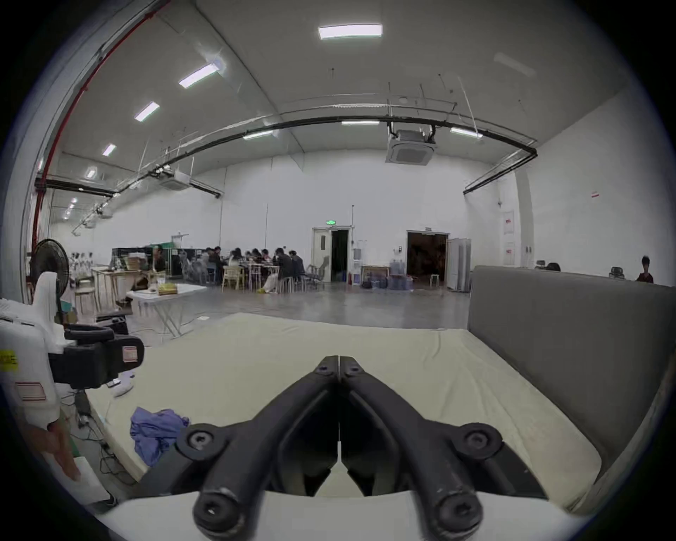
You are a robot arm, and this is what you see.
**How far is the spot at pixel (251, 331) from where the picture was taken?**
1.24 meters.

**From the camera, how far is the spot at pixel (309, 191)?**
7.31 meters.

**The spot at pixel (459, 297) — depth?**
5.08 meters.

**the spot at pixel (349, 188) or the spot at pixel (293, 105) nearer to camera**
The spot at pixel (293, 105).

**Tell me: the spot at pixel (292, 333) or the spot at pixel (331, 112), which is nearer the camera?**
The spot at pixel (292, 333).

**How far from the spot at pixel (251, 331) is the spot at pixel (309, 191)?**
7.01 meters.

